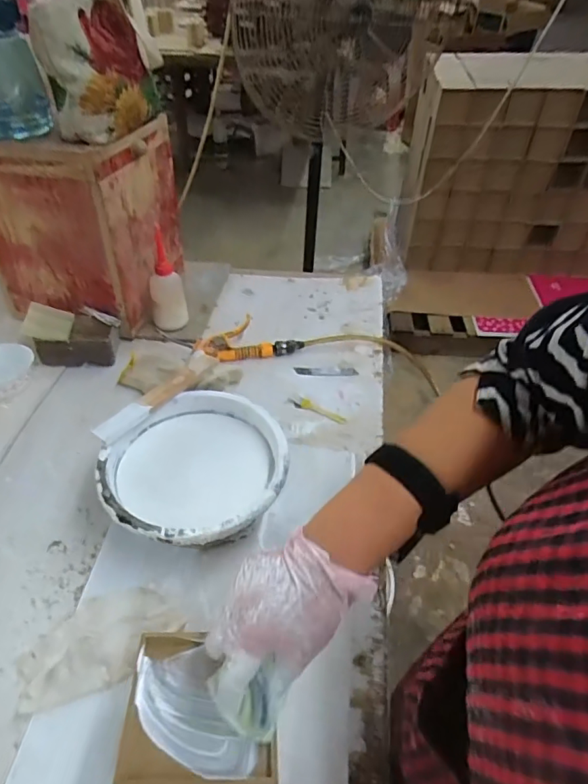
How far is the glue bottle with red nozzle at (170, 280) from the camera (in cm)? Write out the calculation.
Edges: (156, 226), (173, 332)
Actual size across the view ~ 18.8 cm
Size in the image = sqrt((173 - 156)**2 + (332 - 226)**2) = 107 px
Focal length ~ 500 px
Depth = focal length * actual size / size in the image = 500 * 18.8 / 107 = 87.9 cm
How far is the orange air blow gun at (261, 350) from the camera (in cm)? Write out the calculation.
Edges: (198, 351), (302, 340)
Actual size across the view ~ 18.3 cm
Size in the image = sqrt((302 - 198)**2 + (351 - 340)**2) = 105 px
Depth = focal length * actual size / size in the image = 500 * 18.3 / 105 = 87.1 cm
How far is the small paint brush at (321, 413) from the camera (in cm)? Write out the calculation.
Edges: (291, 399), (346, 420)
Actual size across the view ~ 9.0 cm
Size in the image = sqrt((346 - 291)**2 + (420 - 399)**2) = 59 px
Depth = focal length * actual size / size in the image = 500 * 9.0 / 59 = 76.3 cm
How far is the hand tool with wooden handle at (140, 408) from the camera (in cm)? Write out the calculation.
Edges: (98, 439), (195, 371)
Actual size across the view ~ 15.3 cm
Size in the image = sqrt((195 - 98)**2 + (439 - 371)**2) = 118 px
Depth = focal length * actual size / size in the image = 500 * 15.3 / 118 = 64.8 cm
